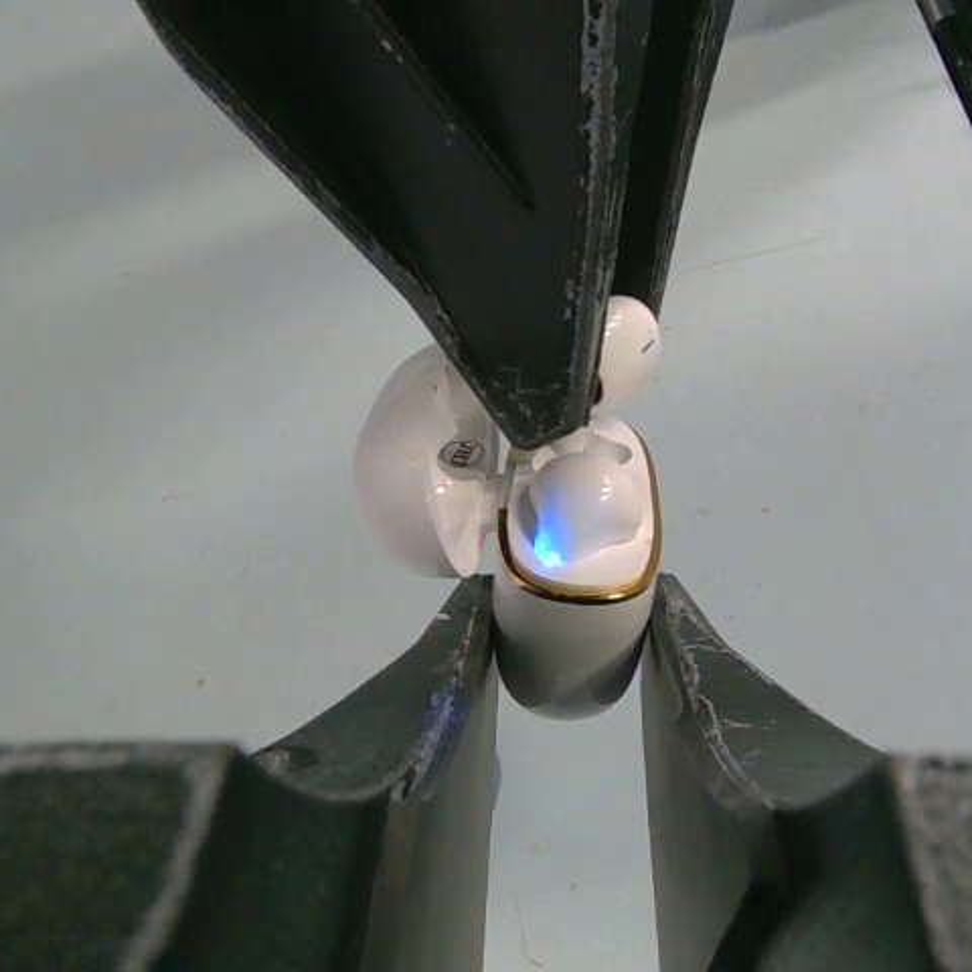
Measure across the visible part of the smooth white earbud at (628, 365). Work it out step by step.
Real size ≈ 1.6 cm
Endpoints: (624, 401), (636, 301)
Size in pixels = √((636 - 624)² + (401 - 301)²) = 101 px
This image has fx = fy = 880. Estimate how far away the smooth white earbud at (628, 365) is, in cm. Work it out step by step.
Distance from the camera = focal length × real size / size in pixels = 880 × 1.6 / 101 = 13.9 cm
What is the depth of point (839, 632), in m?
0.39
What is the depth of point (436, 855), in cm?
7.0
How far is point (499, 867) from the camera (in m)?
0.39
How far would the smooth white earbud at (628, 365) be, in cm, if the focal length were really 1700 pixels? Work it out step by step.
Distance from the camera = focal length × real size / size in pixels = 1700 × 1.6 / 101 = 26.9 cm
